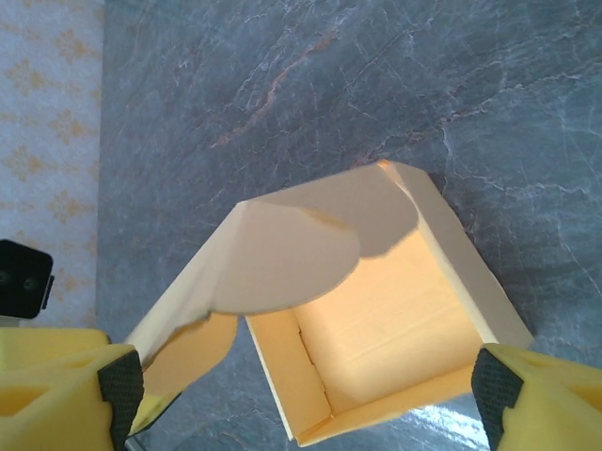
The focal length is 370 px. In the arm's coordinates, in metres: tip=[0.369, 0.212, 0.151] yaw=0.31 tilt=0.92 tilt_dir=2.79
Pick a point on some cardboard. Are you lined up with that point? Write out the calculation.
Cardboard: pixel (371, 319)
Spot straight below the gripper: (455, 313)
Gap right in the image ≈ -0.073 m
Gap up in the image ≈ -0.020 m
Image right, in the arm's axes = (cos(yaw), sin(yaw)) = (cos(0.31), sin(0.31)) = (0.952, 0.305)
Image up, in the arm's axes = (-sin(yaw), cos(yaw)) = (-0.305, 0.952)
Move = gap right · image right + gap up · image up = -0.073 · (0.952, 0.305) + (-0.020) · (-0.305, 0.952) = (-0.063, -0.041) m
Target = tip + move = (0.369, 0.212) + (-0.063, -0.041) = (0.306, 0.171) m
Distance to move = √((-0.063)² + (-0.041)²) = 0.075 m
Lined up (within 0.02 m)? 0.075 ≥ 0.02, so no
